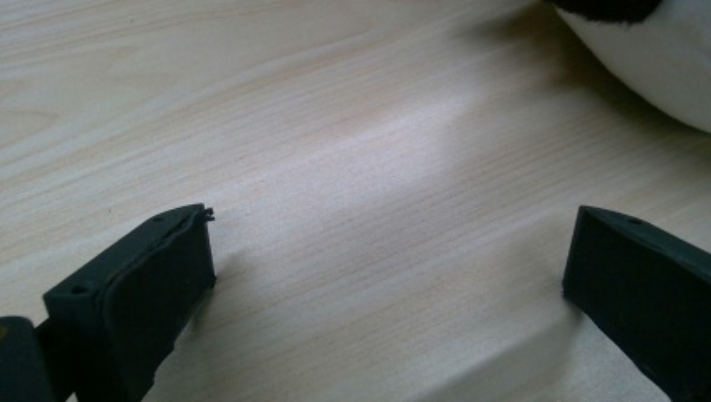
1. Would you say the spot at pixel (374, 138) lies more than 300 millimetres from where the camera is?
no
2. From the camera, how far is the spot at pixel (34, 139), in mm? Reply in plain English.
The spot at pixel (34, 139) appears at a camera distance of 117 millimetres.
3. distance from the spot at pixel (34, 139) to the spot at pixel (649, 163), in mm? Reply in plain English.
The Euclidean distance from the spot at pixel (34, 139) to the spot at pixel (649, 163) measures 196 millimetres.
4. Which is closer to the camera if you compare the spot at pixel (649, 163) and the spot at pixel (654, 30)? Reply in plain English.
Looking at the spot at pixel (649, 163) and the spot at pixel (654, 30), the camera sits closer to the spot at pixel (654, 30).
